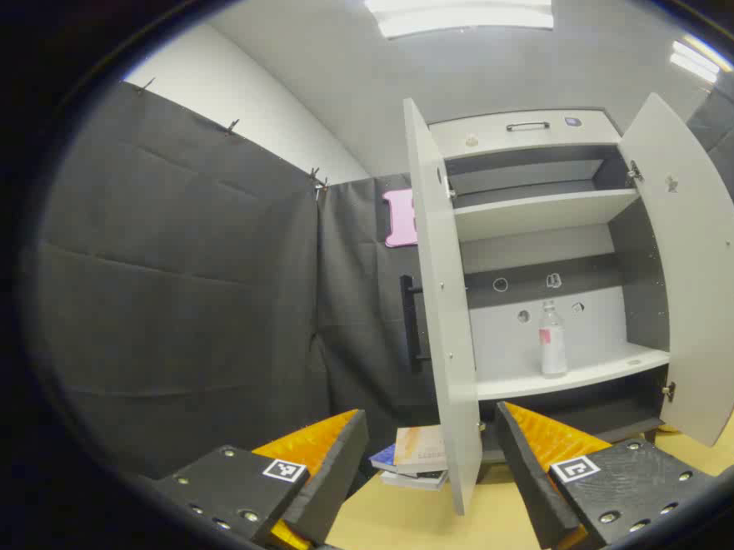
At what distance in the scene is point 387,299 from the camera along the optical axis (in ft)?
3.592

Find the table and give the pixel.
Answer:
(425, 531)

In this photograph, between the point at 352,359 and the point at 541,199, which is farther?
the point at 352,359

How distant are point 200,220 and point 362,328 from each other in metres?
0.797

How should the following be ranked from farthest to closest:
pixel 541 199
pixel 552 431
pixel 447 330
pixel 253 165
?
pixel 253 165 → pixel 541 199 → pixel 447 330 → pixel 552 431

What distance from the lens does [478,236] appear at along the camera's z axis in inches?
30.13

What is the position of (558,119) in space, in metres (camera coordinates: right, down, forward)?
(0.484, -0.497, 0.462)

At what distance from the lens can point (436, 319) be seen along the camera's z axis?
28.9cm

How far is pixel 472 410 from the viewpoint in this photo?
388mm

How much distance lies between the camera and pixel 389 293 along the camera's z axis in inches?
43.18

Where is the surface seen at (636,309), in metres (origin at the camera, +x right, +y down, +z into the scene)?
(0.750, 0.113, 0.455)

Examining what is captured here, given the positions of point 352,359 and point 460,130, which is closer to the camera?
point 460,130

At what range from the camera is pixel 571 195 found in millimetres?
459

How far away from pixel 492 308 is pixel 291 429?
0.868m

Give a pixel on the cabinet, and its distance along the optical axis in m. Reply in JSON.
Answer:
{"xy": [542, 214], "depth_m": 0.567}

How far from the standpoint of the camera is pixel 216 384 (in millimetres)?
647

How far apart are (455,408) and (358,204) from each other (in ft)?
3.744

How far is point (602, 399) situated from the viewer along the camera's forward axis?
0.477m

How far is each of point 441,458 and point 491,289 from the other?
0.583 meters
